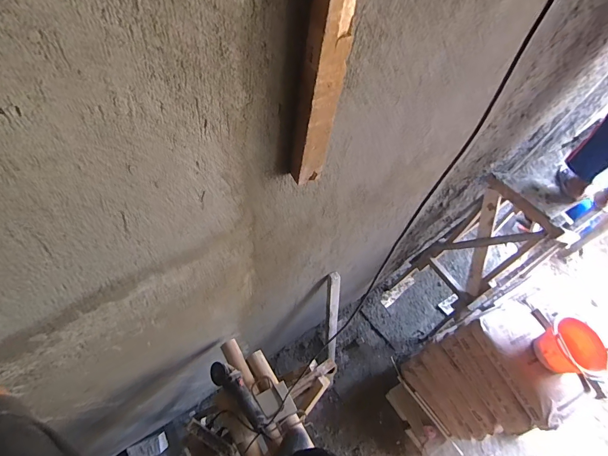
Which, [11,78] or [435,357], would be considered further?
[435,357]

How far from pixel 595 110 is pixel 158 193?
104.60 inches

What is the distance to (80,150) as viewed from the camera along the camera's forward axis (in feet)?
1.401

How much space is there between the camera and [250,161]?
65.8 cm

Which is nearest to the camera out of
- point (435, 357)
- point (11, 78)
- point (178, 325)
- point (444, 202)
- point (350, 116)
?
point (11, 78)

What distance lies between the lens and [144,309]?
864mm

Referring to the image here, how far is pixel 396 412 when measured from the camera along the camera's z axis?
100.54 inches

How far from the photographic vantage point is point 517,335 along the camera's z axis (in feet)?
6.370

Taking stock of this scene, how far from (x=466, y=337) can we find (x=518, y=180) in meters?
0.898

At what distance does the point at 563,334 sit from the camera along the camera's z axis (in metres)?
1.876

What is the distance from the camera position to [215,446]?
1.252m

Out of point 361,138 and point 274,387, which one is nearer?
point 361,138

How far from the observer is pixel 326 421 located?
2560 millimetres

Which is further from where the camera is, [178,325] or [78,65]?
[178,325]

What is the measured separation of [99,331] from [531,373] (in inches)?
78.11

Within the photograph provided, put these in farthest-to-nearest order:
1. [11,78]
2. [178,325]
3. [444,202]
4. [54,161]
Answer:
[444,202], [178,325], [54,161], [11,78]

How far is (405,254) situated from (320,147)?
79.28 inches

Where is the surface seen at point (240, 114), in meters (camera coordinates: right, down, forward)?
(-0.103, -0.183, 0.546)

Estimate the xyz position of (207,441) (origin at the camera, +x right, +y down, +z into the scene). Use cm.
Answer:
(-36.0, 78.5, 125.0)

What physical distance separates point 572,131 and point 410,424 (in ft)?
7.248

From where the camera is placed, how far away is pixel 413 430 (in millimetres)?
2426

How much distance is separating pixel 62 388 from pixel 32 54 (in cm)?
96.6

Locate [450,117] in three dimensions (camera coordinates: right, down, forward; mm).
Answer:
(428, -328, 1054)
